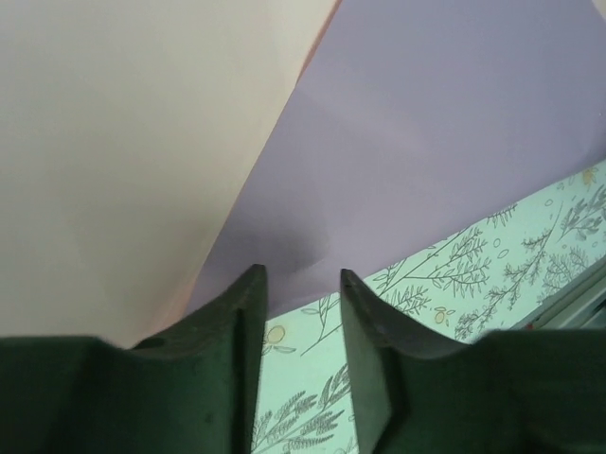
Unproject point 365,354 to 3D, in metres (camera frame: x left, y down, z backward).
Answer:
(-0.016, 0.030, -0.088)

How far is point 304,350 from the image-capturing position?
0.174m

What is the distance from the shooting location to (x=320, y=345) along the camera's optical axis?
0.178 metres

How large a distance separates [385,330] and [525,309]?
0.232 meters

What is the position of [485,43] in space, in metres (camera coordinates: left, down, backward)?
(-0.101, -0.100, -0.199)

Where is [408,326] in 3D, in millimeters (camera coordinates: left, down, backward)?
(-26, 23, -87)

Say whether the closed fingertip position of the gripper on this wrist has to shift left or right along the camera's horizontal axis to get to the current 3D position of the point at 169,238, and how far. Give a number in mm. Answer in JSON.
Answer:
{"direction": "left", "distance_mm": 49}

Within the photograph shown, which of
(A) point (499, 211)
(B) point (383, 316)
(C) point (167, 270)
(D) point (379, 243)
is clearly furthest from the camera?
(A) point (499, 211)

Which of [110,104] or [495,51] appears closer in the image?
[110,104]

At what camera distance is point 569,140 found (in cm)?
25.5

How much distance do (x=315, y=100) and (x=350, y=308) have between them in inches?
3.53

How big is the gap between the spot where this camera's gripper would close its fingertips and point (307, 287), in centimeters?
2.1

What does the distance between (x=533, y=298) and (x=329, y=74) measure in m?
0.223

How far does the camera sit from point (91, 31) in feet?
0.375

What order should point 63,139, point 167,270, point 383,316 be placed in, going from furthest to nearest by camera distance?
point 167,270, point 63,139, point 383,316

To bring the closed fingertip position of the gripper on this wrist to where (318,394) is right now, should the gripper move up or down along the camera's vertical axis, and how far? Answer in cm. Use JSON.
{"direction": "down", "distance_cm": 6.4}

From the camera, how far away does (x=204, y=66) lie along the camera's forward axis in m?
0.132

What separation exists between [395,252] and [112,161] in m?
0.136

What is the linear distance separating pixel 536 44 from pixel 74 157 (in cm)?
25.4

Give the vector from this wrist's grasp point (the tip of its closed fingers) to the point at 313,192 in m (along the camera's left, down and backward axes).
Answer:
(-0.005, -0.034, -0.013)

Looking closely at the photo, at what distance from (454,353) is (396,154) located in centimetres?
15.2

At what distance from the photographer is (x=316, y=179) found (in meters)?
0.162

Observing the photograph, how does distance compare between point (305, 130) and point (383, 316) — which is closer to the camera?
point (383, 316)

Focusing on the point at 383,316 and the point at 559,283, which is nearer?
the point at 383,316

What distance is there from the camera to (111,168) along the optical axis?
12.3 centimetres

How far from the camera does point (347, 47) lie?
0.159 m

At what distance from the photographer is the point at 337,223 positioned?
171 mm
